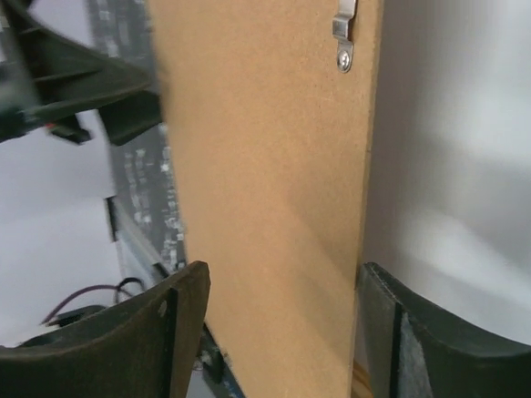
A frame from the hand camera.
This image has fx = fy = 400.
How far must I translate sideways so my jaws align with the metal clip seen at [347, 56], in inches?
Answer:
0.9 in right.
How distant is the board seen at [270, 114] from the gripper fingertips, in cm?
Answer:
7.8 cm.
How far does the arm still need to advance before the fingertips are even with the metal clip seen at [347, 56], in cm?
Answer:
4.2 cm.
